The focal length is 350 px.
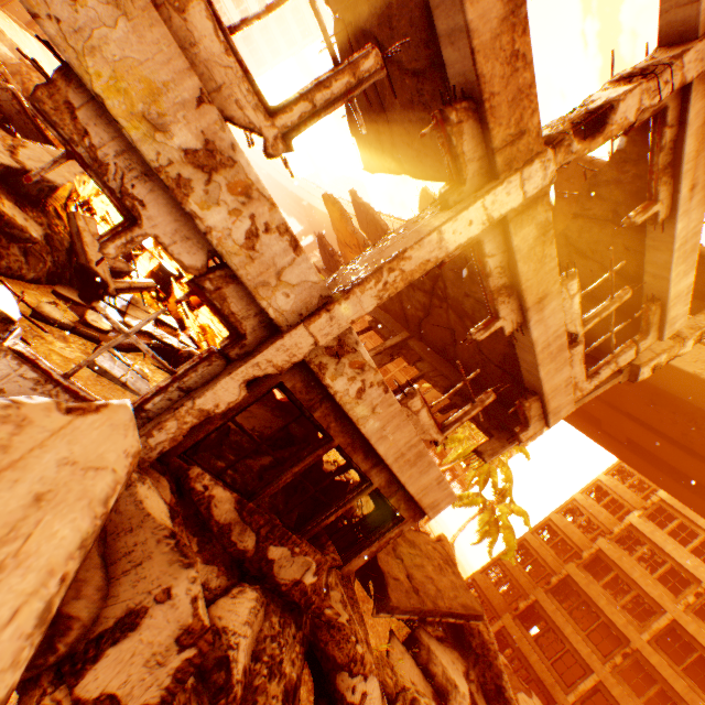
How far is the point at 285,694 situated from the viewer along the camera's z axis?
3.93 meters

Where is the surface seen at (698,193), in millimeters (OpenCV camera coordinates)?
(5452, -2505, 5547)

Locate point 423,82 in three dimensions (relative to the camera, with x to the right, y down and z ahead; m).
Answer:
(0.89, -3.40, 4.44)

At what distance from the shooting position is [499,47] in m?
3.38

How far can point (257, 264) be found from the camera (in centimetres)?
342

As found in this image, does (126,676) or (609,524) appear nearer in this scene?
(126,676)

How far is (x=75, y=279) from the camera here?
6539 mm

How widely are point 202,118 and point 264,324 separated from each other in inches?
74.0

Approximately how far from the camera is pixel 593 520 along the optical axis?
1242 inches

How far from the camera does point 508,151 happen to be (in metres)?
3.91

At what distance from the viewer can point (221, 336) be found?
1290 centimetres

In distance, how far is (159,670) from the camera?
2.70m

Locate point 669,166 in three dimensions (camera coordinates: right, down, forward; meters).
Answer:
(4.67, -2.74, 5.20)

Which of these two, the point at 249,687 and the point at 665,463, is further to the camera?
the point at 665,463

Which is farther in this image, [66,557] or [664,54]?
[664,54]

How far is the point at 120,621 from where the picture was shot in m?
2.63

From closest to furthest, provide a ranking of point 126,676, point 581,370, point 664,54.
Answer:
point 126,676 < point 664,54 < point 581,370

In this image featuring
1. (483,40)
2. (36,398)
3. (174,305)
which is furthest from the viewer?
(174,305)

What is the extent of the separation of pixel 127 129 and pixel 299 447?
5.49 metres

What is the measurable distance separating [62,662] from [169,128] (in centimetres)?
403

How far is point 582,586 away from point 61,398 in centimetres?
3297

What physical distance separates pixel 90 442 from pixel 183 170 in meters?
2.20

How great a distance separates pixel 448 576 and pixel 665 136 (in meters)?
10.5
